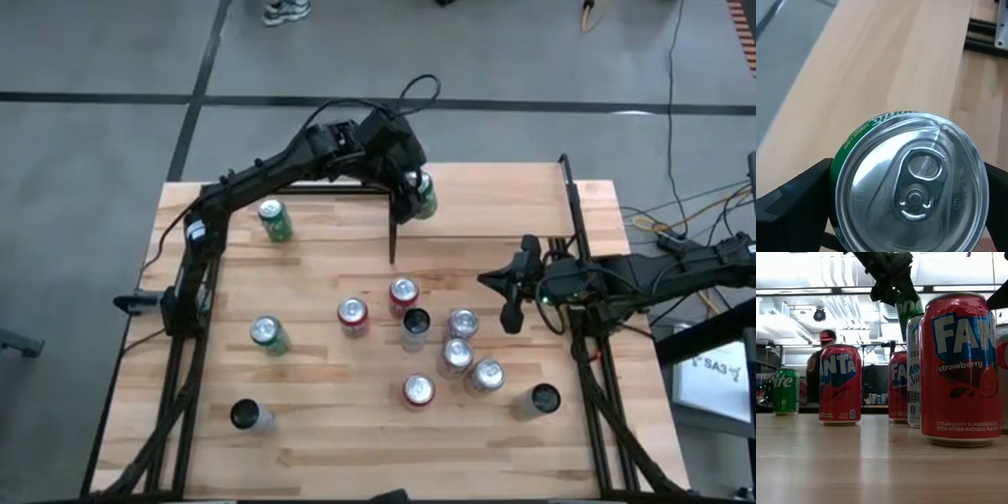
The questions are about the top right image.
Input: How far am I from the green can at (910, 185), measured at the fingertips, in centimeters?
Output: Distance is 3.3 centimeters.
